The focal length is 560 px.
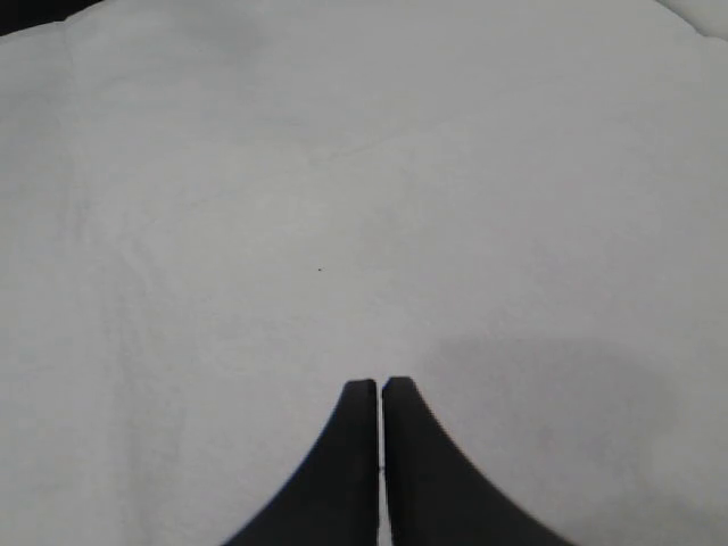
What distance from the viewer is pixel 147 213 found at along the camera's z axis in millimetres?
273

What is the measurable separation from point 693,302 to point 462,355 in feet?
0.308

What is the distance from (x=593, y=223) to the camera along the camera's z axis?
0.821 feet

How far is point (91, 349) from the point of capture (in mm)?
225

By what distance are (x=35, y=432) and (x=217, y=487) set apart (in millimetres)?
73

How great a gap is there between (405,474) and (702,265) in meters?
0.202

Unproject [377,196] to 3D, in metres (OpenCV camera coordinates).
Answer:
(0.003, -0.025, 0.270)

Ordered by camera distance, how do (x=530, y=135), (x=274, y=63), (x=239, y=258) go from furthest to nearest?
(x=274, y=63) > (x=530, y=135) > (x=239, y=258)

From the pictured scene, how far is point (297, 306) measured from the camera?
0.232 m

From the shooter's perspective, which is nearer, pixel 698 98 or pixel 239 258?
pixel 239 258

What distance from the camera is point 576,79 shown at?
0.319 metres

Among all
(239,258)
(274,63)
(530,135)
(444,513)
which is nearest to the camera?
(444,513)

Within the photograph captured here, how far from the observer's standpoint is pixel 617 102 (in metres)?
0.302

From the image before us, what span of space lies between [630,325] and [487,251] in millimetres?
63

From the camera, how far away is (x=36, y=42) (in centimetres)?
38.6

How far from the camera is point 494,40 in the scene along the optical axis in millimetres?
349

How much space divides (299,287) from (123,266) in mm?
82

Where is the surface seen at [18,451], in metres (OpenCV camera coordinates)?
(-0.125, 0.072, 0.200)

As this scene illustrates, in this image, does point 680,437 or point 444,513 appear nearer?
point 444,513

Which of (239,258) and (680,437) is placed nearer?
(680,437)

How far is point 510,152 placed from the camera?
0.283 metres

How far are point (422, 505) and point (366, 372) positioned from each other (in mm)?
139

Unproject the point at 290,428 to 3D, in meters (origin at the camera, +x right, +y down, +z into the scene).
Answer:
(-0.028, 0.063, 0.199)
